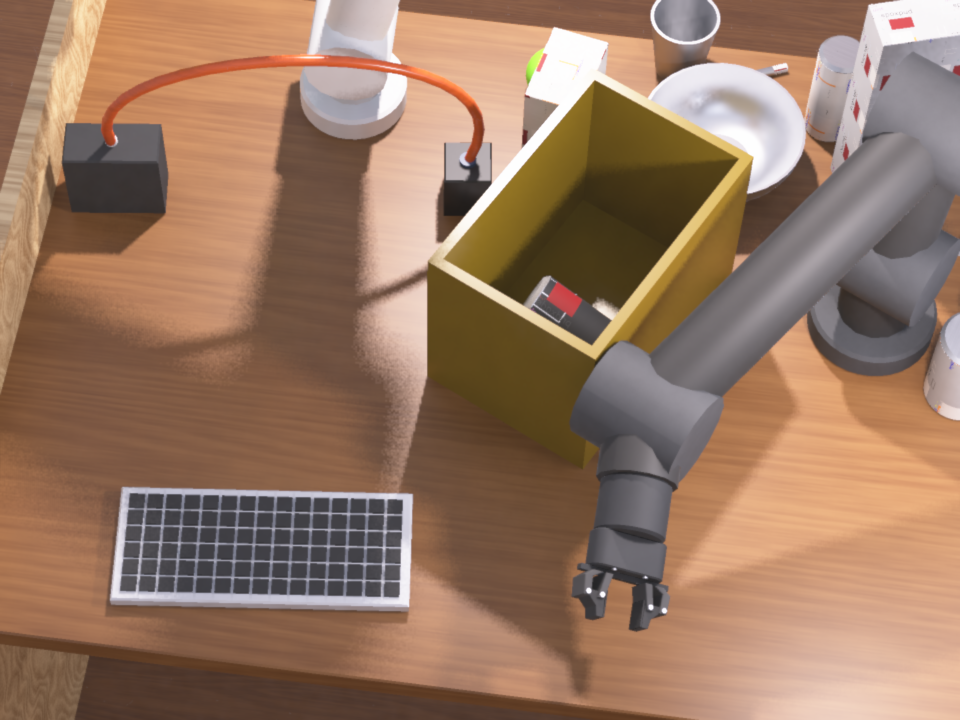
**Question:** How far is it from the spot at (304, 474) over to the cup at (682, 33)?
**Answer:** 0.71 m

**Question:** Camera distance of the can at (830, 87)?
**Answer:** 2.76 m

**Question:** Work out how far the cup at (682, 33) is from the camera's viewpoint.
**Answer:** 2.89 m

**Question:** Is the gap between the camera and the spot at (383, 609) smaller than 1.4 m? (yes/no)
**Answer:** no

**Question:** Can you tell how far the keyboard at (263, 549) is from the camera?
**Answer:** 2.53 m

